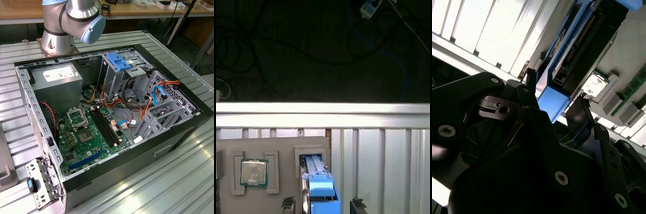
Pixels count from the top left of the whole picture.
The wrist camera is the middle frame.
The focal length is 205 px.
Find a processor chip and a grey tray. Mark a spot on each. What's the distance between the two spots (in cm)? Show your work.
Processor chip: pixel (254, 172), depth ≈ 27.2 cm
Grey tray: pixel (280, 147), depth ≈ 28.4 cm
Difference in the image plane ≈ 4.7 cm
Depth difference = 28.4 − 27.2 = 1.2 cm
Total distance = √(difference in the image plane² + depth difference²) = √(4.7² + 1.2²) = 4.9 cm
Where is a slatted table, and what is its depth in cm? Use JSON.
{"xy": [399, 170], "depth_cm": 29.9}
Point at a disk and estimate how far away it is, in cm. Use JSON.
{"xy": [320, 199], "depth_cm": 14.4}
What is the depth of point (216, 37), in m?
1.070
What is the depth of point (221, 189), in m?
0.283
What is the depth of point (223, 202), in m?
0.283
